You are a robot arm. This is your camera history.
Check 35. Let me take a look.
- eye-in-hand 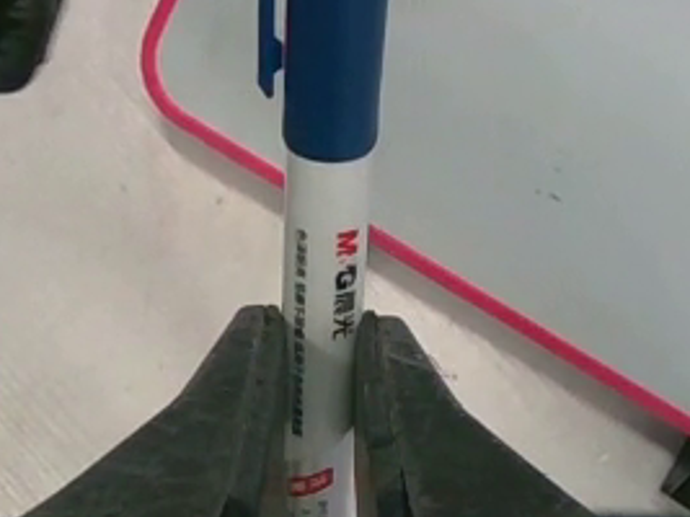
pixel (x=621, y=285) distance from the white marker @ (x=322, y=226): 26.0 cm
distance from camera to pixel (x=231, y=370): 11.6 cm
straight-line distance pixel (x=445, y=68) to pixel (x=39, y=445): 19.5 cm
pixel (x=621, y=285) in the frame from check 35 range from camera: 37.2 cm
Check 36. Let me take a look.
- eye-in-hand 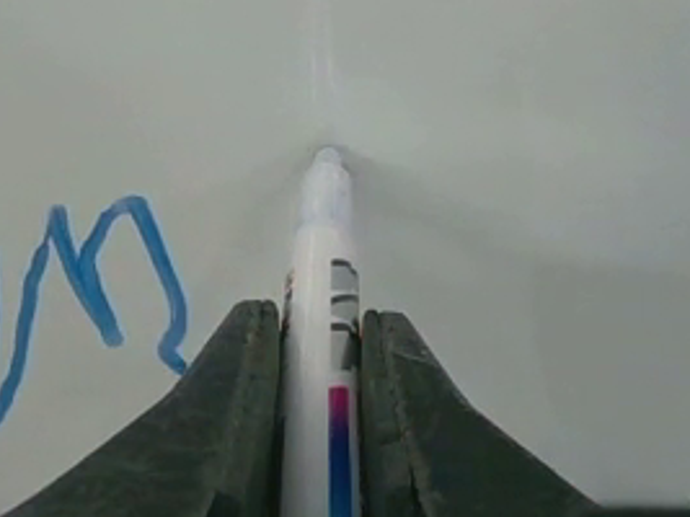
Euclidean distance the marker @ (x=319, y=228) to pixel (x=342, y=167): 2.5 cm
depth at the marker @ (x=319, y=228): 16.7 cm
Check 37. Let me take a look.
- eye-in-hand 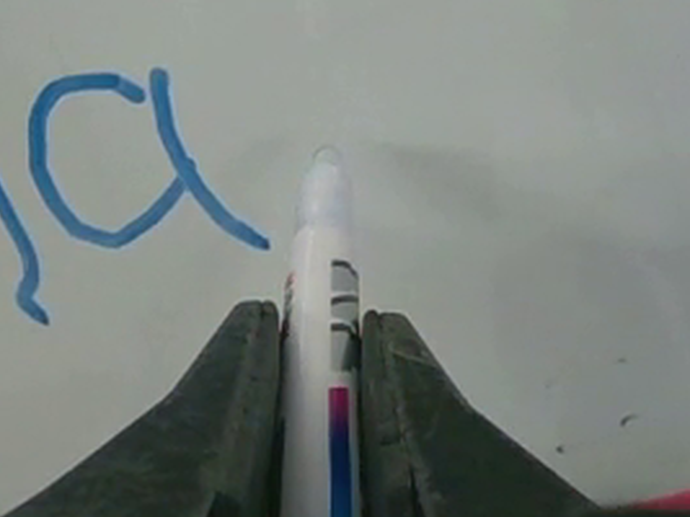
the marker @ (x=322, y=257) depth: 15.8 cm
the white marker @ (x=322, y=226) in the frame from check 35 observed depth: 13.0 cm
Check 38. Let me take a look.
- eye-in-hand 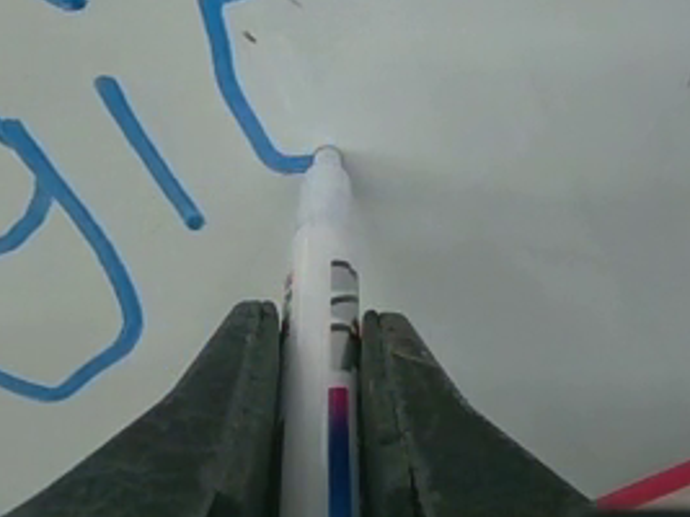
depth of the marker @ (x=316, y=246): 15.2 cm
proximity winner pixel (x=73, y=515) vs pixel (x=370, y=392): Pixel (x=73, y=515)
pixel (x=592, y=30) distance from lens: 19.3 cm
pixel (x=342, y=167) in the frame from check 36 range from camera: 18.9 cm
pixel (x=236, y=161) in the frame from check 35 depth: 40.2 cm
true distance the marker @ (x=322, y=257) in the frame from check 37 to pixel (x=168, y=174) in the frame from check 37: 6.5 cm
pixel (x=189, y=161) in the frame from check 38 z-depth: 18.8 cm
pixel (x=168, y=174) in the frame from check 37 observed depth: 21.4 cm
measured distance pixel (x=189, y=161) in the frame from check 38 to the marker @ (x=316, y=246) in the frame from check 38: 4.5 cm
